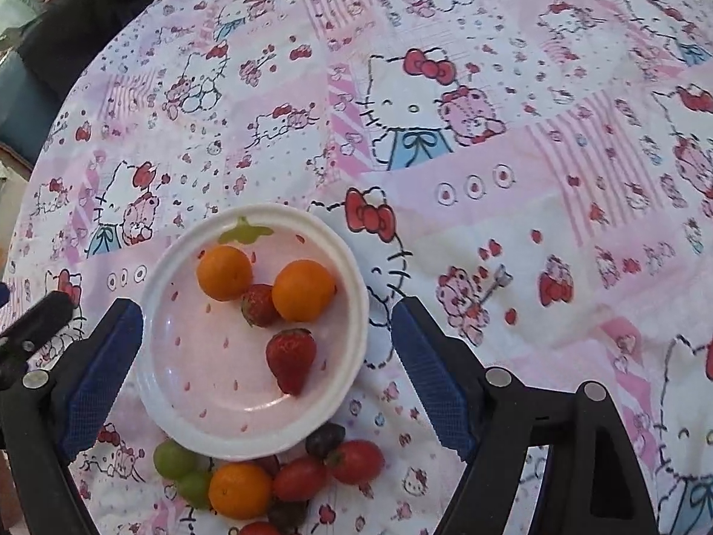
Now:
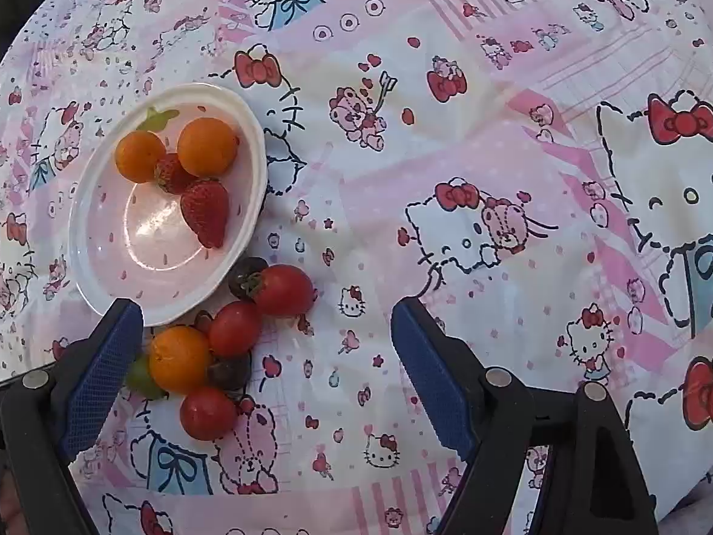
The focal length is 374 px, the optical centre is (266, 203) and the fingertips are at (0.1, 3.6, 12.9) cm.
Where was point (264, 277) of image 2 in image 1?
[345, 453]
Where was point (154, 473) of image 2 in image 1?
out of view
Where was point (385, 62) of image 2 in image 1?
[505, 253]
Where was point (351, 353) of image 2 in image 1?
[402, 521]
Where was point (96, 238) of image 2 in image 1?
[161, 338]
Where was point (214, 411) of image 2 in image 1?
out of view
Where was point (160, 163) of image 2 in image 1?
[249, 294]
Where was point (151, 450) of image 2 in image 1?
out of view
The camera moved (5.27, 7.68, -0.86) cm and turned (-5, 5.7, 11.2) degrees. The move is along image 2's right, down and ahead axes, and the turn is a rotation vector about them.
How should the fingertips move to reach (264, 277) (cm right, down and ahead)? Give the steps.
Match in image 1: (345, 453)
Lens distortion: too large to triangulate
Estimated depth ≈ 19.8 cm
Right of the camera = (x - centre x) · depth / focal length = (264 - 266) · 19.8 / 374 = -0.1 cm
Down from the camera = (y - centre y) · depth / focal length = (277 - 203) · 19.8 / 374 = 3.9 cm
Offset = (right, down, depth) - fingertips = (-0.1, 3.9, 19.8) - (0.1, 3.6, 12.9) = (-0.2, 0.3, 6.9) cm
Between the fingers? no
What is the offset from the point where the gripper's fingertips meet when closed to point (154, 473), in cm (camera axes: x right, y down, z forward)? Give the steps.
Match in image 1: out of view, so can't triangulate
Estimated depth ≈ 18.6 cm
Right of the camera ≈ -7.2 cm
Down from the camera ≈ 17.4 cm
Offset = (right, down, depth) - fingertips = (-7.2, 17.4, 18.6) - (0.1, 3.6, 12.9) = (-7.3, 13.8, 5.7) cm
Between the fingers? no
